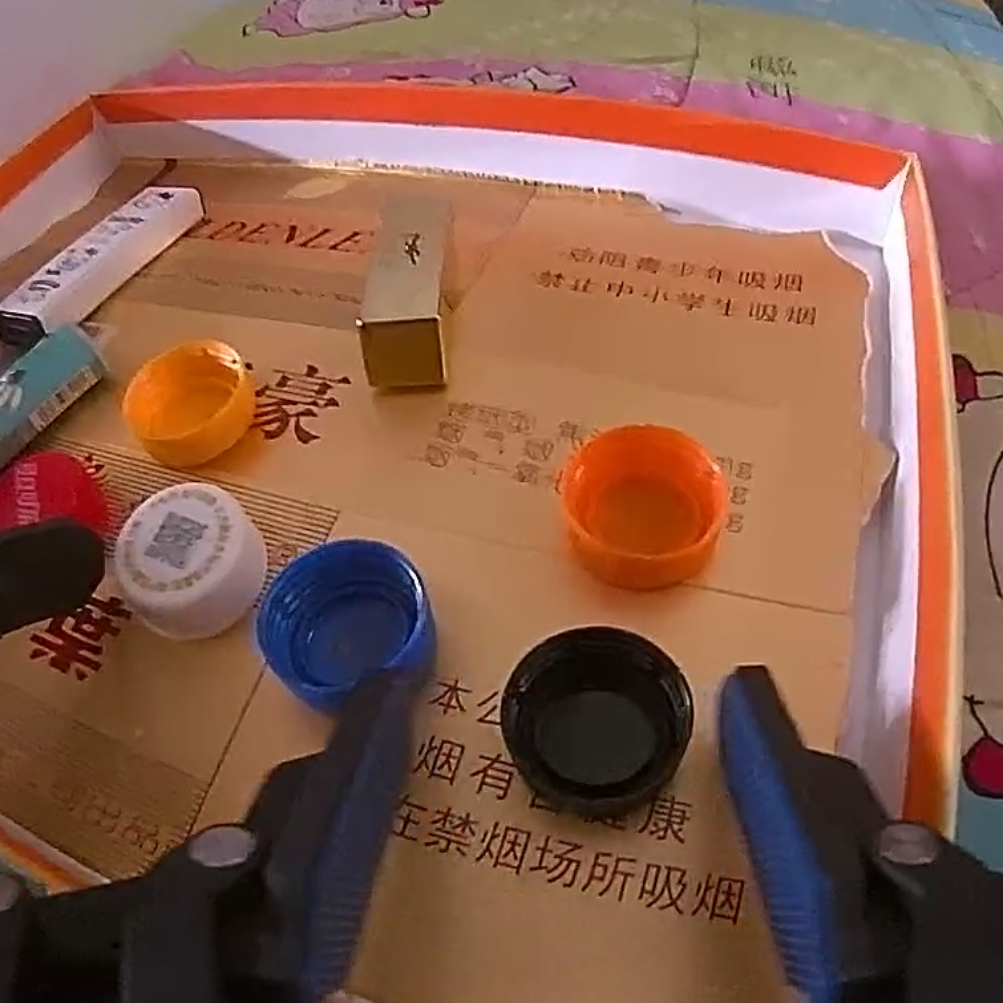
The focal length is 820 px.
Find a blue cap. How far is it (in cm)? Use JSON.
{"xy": [347, 613], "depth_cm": 14.2}
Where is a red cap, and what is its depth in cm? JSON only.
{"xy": [44, 486], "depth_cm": 15.2}
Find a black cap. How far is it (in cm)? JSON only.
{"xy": [597, 708], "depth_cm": 13.4}
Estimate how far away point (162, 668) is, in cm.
14.0
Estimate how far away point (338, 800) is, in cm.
8.7
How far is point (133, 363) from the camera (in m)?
0.193
